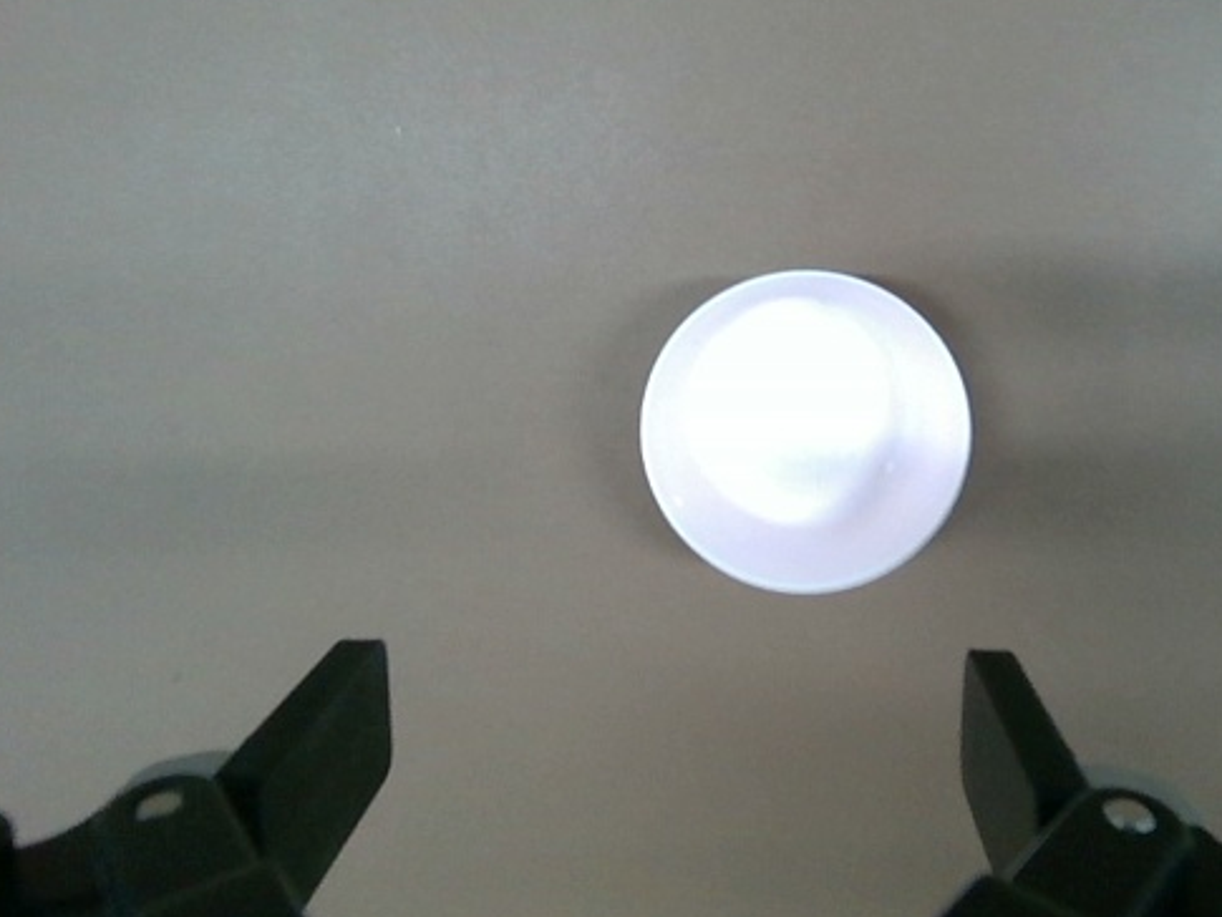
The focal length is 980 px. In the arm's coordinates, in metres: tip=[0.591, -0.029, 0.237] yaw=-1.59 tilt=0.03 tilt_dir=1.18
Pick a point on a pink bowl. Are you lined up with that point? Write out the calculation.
Pink bowl: pixel (805, 432)
Where the gripper would land: (731, 449)
Error right in the picture ~ 0.029 m
Error up in the picture ~ 0.006 m
Picture right, in the arm's axes = (cos(yaw), sin(yaw)) = (cos(-1.59), sin(-1.59)) = (-0.019, -1.000)
Picture up, in the arm's axes = (-sin(yaw), cos(yaw)) = (1.000, -0.019)
Move = error right * picture right + error up * picture up = 0.029 * (-0.019, -1.000) + 0.006 * (1.000, -0.019) = (0.005, -0.029) m
Goal = tip + move = (0.591, -0.029) + (0.005, -0.029) = (0.596, -0.058) m
Distance to move = sqrt(0.005**2 + (-0.029)**2) = 0.029 m
Lined up (within 0.02 m)? 0.029 >= 0.02, so no
